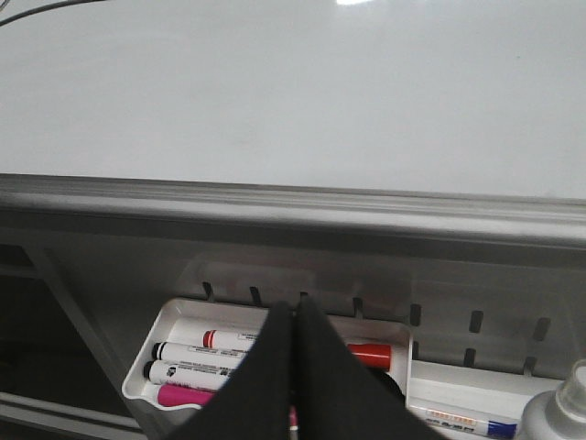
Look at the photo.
> Please report the distance between the lens and the bottle at (564, 412). (in inches) Leave out the unit.
9.4
> what is distance of the spot at (355, 375) to the camera
(in inches) Leave out the unit.
3.1
> How much farther off is the spot at (458, 389) than the spot at (423, 203) (inches)? Leave out the unit.
4.2
> Guess how far the spot at (344, 411) is from the lens. (in inches) Leave out the unit.
2.7
> What's the z-distance of the spot at (407, 379) from the camera (inches)? Leave out the unit.
11.8
> Depth of the pen tray at (181, 315) from the viewer (inches)? Leave out the unit.
14.6
